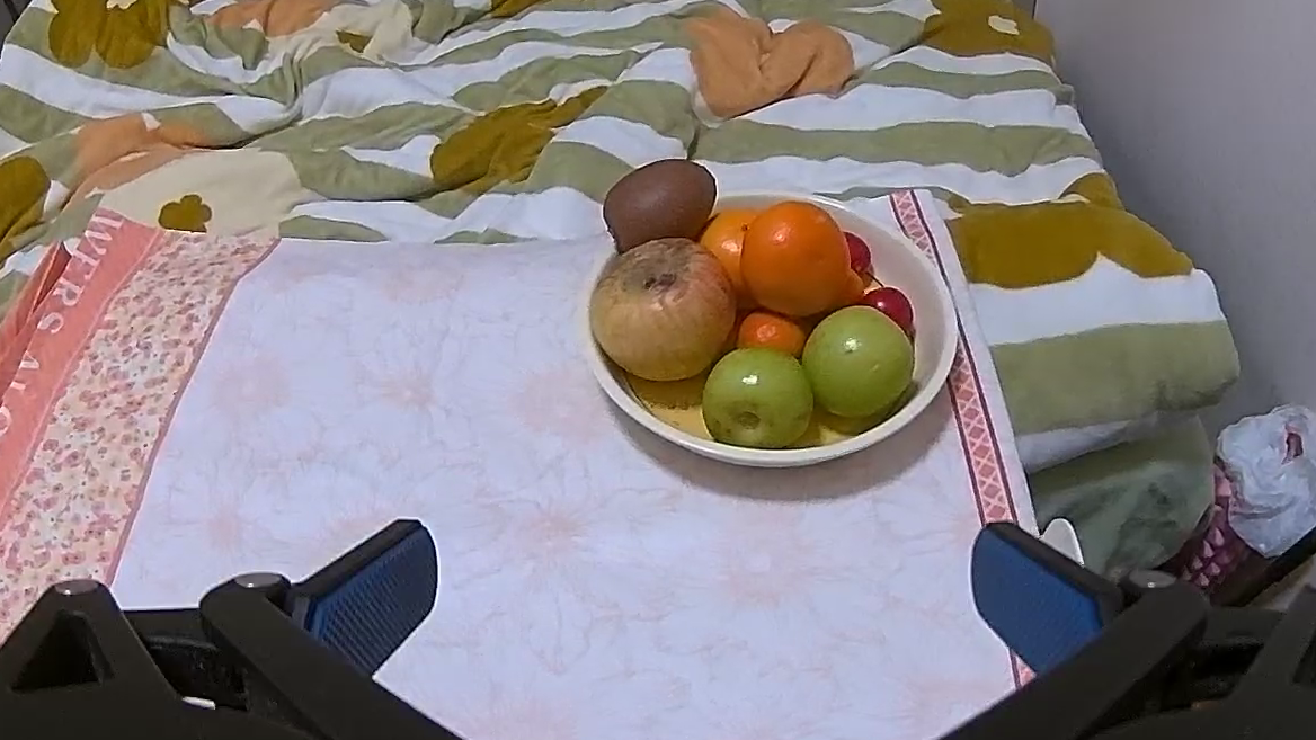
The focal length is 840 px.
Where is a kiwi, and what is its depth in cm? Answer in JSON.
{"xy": [660, 204], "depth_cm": 45.5}
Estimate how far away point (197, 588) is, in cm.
36.1
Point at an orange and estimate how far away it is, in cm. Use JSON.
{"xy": [796, 258], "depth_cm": 41.6}
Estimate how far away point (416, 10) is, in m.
1.155
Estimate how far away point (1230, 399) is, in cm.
87.9
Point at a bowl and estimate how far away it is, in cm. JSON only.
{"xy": [936, 359], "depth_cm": 42.8}
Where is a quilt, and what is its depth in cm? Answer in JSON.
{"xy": [463, 89], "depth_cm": 103.1}
